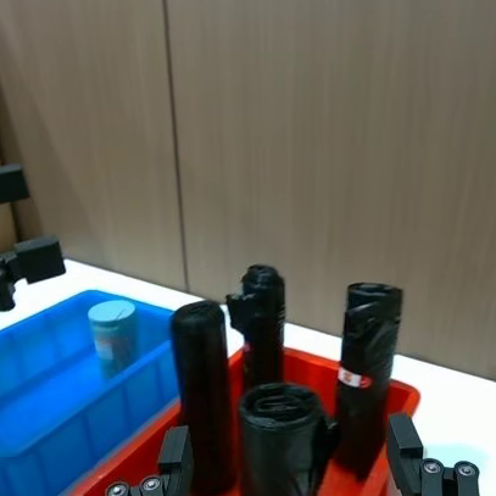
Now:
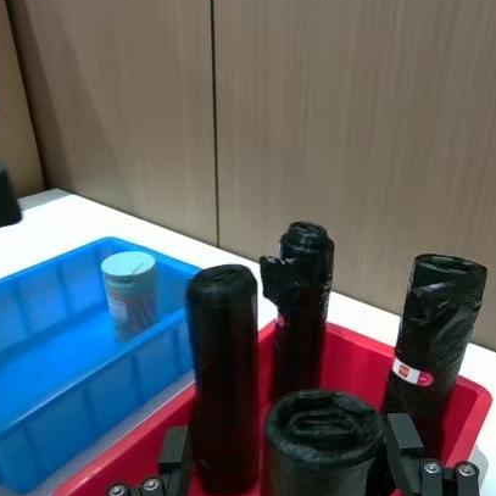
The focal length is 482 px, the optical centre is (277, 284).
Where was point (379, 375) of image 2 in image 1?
[330, 385]
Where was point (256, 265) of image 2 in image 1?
[222, 302]
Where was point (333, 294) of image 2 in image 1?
[288, 324]
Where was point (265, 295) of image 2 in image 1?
[232, 326]
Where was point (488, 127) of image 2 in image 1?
[403, 179]
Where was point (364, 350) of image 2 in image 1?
[317, 366]
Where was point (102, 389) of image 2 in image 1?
[99, 416]
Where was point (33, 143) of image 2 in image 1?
[9, 209]
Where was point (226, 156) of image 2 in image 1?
[190, 213]
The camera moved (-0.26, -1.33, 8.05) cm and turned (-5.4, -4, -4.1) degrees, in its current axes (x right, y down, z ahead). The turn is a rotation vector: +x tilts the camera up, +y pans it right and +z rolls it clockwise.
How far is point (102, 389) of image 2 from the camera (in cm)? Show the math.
Match in image 1: (99, 416)
Lens distortion: small
Without the rotation = (99, 416) rotated by (5.4, 4, 4.1) degrees = (132, 355)
Parallax in y = 355 − 389 = -34 px
Pixels from centre = 355 − 284 = 71 px
Depth = (focal length × move down − pixels from centre × move ahead) ÷ parallax = (482 × (-1.33) − 71 × 8.05) ÷ (-34) = (-641.06 − 571.55) ÷ (-34) = -1212.61 ÷ (-34) = 35.7 cm
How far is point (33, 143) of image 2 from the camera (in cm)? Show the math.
Match in image 1: (9, 209)
Lens distortion: small
Without the rotation = (9, 209) rotated by (5.4, 4, 4.1) degrees = (54, 147)
Parallax in x = 54 − 33 = 21 px
Pixels from centre = 54 − 277 = -223 px
Depth = (focal length × move right − pixels from centre × move ahead) ÷ parallax = (482 × (-0.26) − (-223) × 8.05) ÷ 21 = (-125.32 − (-1795.15)) ÷ 21 = 1669.83 ÷ 21 = 79.5 cm
